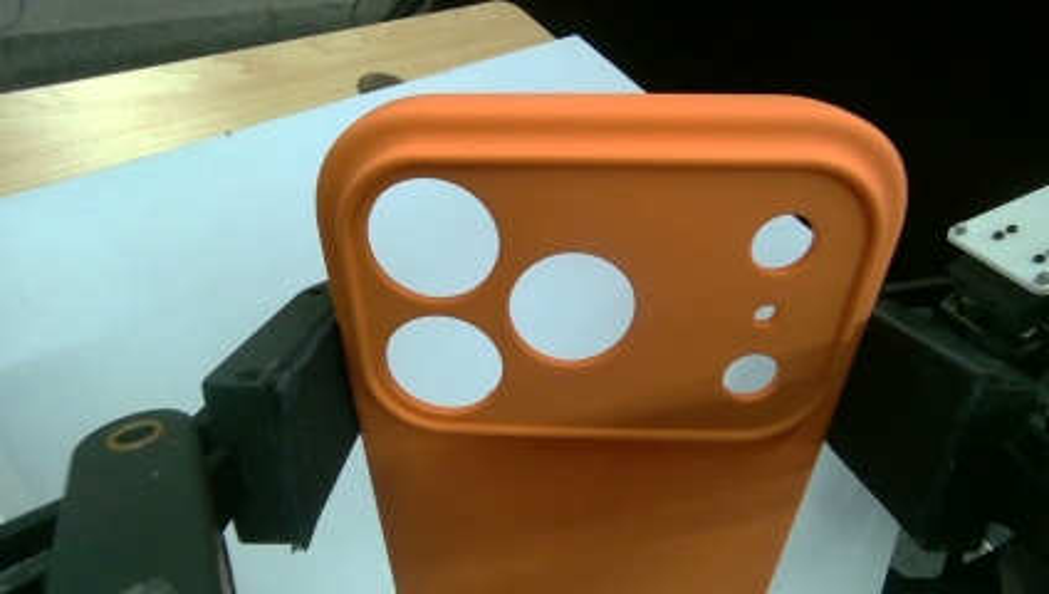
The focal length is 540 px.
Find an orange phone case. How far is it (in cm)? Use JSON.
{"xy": [614, 478], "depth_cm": 8.9}
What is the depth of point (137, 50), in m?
1.286
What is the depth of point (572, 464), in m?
0.087
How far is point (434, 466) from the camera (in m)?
0.089
